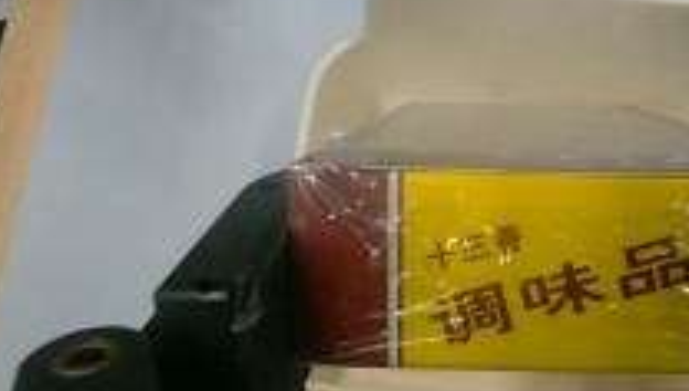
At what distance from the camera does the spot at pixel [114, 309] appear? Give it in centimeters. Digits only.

28.2

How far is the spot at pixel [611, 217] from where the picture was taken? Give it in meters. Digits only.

0.073

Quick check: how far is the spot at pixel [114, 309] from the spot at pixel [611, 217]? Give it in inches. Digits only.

9.4

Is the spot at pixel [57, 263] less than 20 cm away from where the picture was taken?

No.

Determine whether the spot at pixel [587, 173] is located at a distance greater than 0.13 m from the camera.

No.

